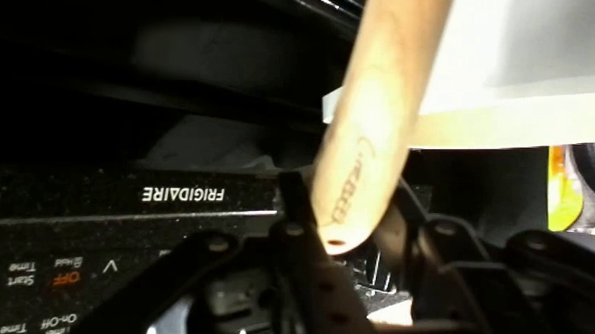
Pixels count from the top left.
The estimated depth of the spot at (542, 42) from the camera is 30 cm.
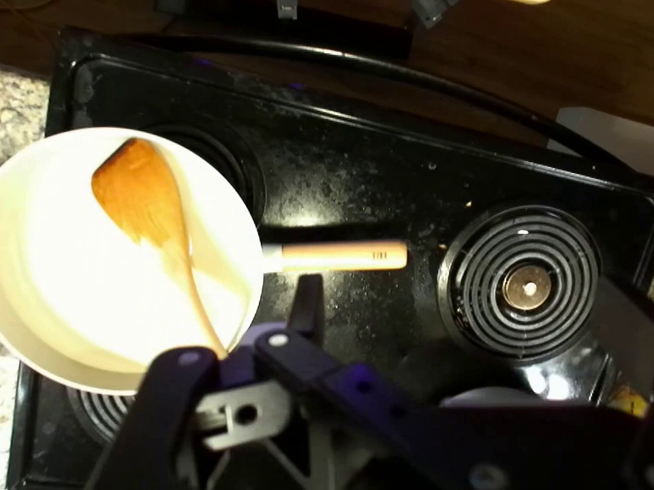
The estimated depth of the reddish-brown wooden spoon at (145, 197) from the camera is 55 cm.
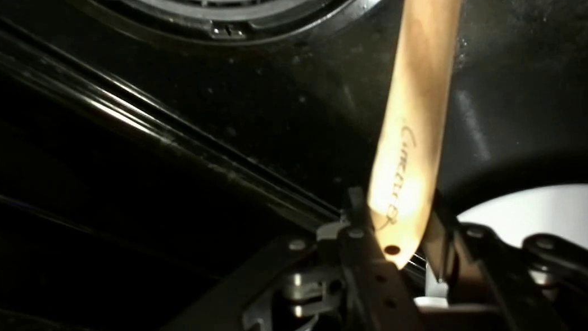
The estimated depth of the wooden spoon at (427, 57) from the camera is 14 cm.
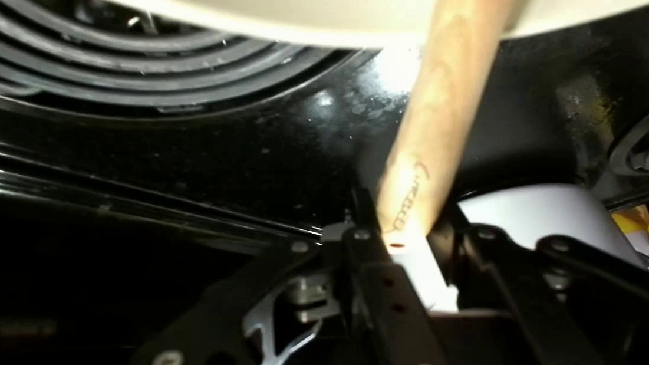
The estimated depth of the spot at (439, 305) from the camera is 35 cm.
